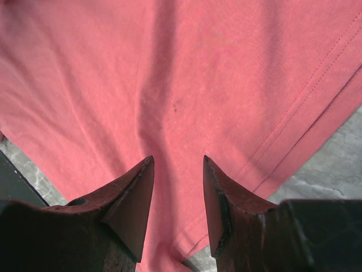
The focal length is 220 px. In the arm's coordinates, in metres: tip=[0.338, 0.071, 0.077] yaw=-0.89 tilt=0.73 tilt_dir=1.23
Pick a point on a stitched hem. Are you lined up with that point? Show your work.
Stitched hem: pixel (294, 107)
Going straight down, the gripper lands at: (210, 138)
Error right in the picture ≈ 0.067 m
Error up in the picture ≈ 0.032 m
Picture right, in the arm's axes = (cos(yaw), sin(yaw)) = (cos(-0.89), sin(-0.89)) = (0.629, -0.777)
Picture up, in the arm's axes = (-sin(yaw), cos(yaw)) = (0.777, 0.629)
Move = error right × picture right + error up × picture up = 0.067 × (0.629, -0.777) + 0.032 × (0.777, 0.629) = (0.067, -0.032) m
Goal = tip + move = (0.338, 0.071) + (0.067, -0.032) = (0.405, 0.039) m
Length of the move = √(0.067² + (-0.032)²) = 0.074 m
Lined up (within 0.02 m)? 0.074 ≥ 0.02, so no
